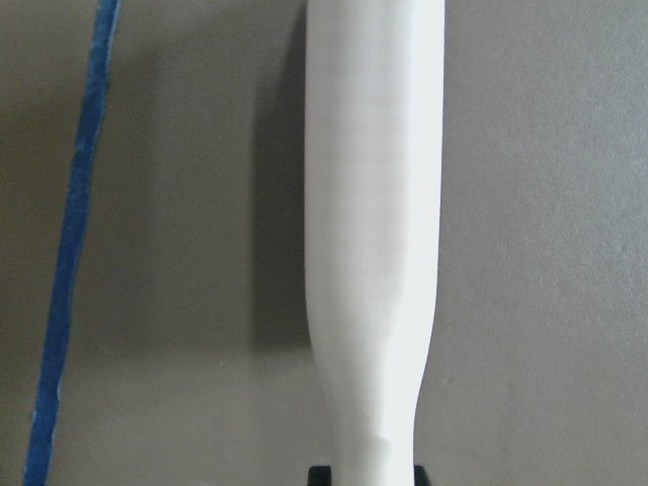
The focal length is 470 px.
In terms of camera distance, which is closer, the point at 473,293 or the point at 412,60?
the point at 412,60

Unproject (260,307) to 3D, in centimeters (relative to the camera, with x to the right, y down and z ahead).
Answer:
(-2.7, 2.8, 19.6)

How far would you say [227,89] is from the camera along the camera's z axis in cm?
19.4

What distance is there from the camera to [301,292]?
0.642ft

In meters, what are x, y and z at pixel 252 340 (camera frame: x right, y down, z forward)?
(-0.030, 0.042, 0.196)

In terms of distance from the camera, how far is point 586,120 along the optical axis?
195 mm

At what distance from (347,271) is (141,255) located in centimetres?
10.9

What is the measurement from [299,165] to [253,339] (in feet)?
0.25

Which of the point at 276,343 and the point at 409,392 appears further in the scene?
the point at 276,343

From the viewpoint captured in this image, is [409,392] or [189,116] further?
[189,116]

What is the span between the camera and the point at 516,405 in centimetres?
19.7

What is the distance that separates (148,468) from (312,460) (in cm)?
6.9

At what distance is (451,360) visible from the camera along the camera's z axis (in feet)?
0.65

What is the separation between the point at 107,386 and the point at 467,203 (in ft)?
0.55

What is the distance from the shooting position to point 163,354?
19.6 centimetres

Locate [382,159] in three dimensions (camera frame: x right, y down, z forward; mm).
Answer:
(15, -22, 126)

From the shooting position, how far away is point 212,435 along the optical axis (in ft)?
0.65

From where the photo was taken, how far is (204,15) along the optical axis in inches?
7.61

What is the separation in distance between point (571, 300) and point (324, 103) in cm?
13.7

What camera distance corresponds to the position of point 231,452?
0.20m

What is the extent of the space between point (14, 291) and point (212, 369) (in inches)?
3.48
